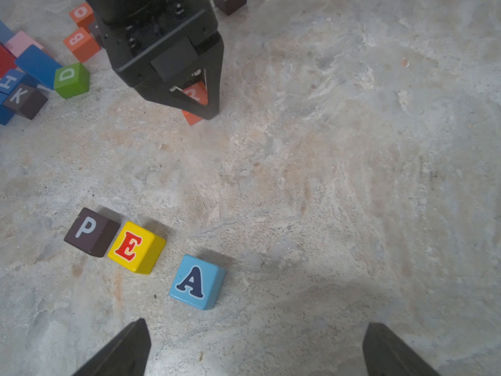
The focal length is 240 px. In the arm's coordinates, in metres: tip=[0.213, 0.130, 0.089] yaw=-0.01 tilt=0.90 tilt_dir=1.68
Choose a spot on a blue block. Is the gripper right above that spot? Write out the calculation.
Blue block: pixel (197, 283)
Spot straight below the gripper: (274, 324)
Error right in the picture: about -0.051 m
Error up in the picture: about 0.023 m
Picture right, in the arm's axes = (cos(yaw), sin(yaw)) = (cos(-0.01), sin(-0.01)) = (1.000, -0.010)
Picture up, in the arm's axes = (-sin(yaw), cos(yaw)) = (0.010, 1.000)
Move = error right * picture right + error up * picture up = -0.051 * (1.000, -0.010) + 0.023 * (0.010, 1.000) = (-0.051, 0.024) m
New position = tip + move = (0.213, 0.130) + (-0.051, 0.024) = (0.162, 0.154) m
Distance to move = sqrt((-0.051)^2 + 0.024^2) = 0.056 m
Lined up (within 0.02 m)? 0.056 >= 0.02, so no
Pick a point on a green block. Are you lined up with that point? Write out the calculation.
Green block: pixel (73, 75)
Spot straight below the gripper: (274, 324)
Error right in the picture: about -0.220 m
Error up in the picture: about 0.234 m
Picture right, in the arm's axes = (cos(yaw), sin(yaw)) = (cos(-0.01), sin(-0.01)) = (1.000, -0.010)
Picture up, in the arm's axes = (-sin(yaw), cos(yaw)) = (0.010, 1.000)
Move = error right * picture right + error up * picture up = -0.220 * (1.000, -0.010) + 0.234 * (0.010, 1.000) = (-0.218, 0.236) m
New position = tip + move = (0.213, 0.130) + (-0.218, 0.236) = (-0.005, 0.366) m
Distance to move = sqrt((-0.218)^2 + 0.236^2) = 0.321 m
Lined up (within 0.02 m)? 0.321 >= 0.02, so no
